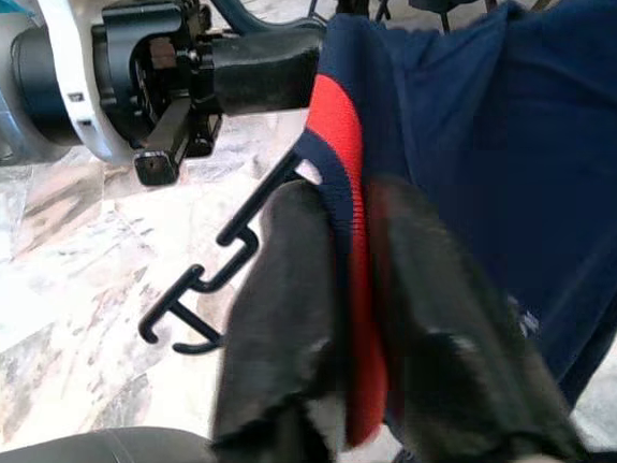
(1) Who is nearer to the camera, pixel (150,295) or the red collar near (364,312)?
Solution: It's the red collar near (364,312).
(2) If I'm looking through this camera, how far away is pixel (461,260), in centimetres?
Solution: That's 6.4 cm.
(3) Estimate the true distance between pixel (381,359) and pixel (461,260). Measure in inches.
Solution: It's about 0.8 in.
